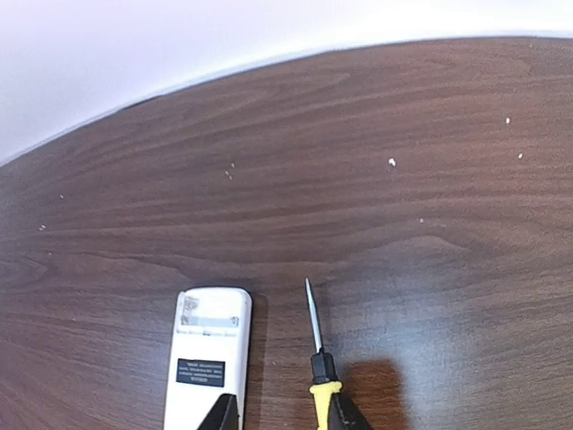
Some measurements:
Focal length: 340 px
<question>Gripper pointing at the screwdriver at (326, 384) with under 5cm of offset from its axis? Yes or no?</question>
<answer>No.</answer>
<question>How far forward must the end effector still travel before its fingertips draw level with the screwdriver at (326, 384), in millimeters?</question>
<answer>To be level with the screwdriver at (326, 384), the gripper must still advance 59mm.</answer>
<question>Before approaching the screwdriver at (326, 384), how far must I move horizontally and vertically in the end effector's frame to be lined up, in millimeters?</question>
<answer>The in-plane displacement from the gripper axis to the screwdriver at (326, 384) amounts to 25mm right and 59mm down.</answer>
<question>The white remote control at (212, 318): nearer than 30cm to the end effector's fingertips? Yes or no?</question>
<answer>Yes.</answer>
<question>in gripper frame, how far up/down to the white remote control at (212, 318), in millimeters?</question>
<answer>The up/down offset of the white remote control at (212, 318) from the tool axis, in the tool frame, is 54mm down.</answer>
